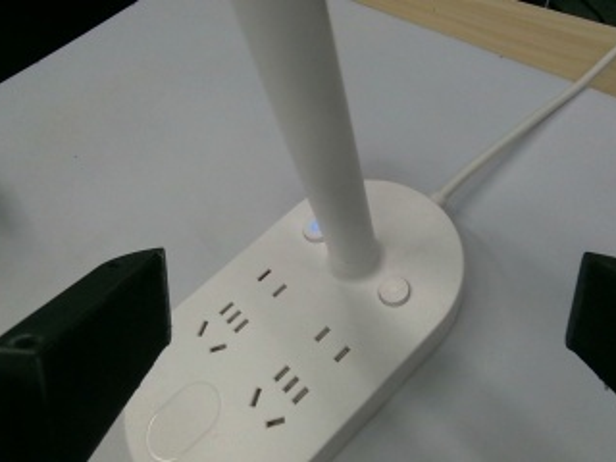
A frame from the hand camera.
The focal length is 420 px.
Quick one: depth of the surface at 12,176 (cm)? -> 36.3cm
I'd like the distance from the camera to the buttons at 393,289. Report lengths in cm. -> 18.5cm
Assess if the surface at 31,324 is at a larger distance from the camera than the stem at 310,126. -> no
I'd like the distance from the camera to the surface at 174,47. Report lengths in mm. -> 418mm
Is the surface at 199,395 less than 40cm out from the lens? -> yes
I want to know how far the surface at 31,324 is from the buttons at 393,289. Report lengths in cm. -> 14.5cm
